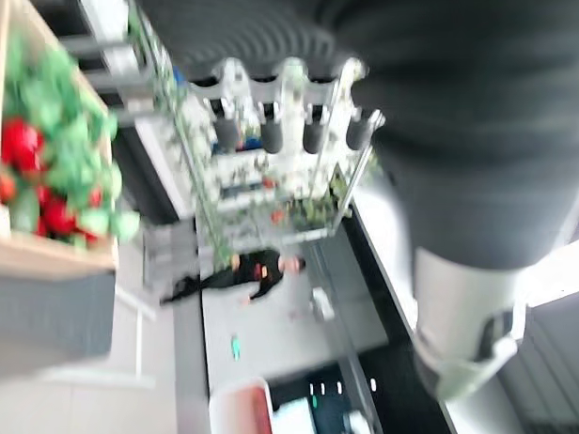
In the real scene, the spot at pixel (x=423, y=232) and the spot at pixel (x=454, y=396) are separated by 6.9 cm, point to point.
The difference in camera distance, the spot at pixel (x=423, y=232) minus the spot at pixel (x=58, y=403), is -107.9 cm.
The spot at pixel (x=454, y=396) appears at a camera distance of 10.1 cm.
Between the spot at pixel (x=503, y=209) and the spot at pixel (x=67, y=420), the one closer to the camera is the spot at pixel (x=503, y=209).
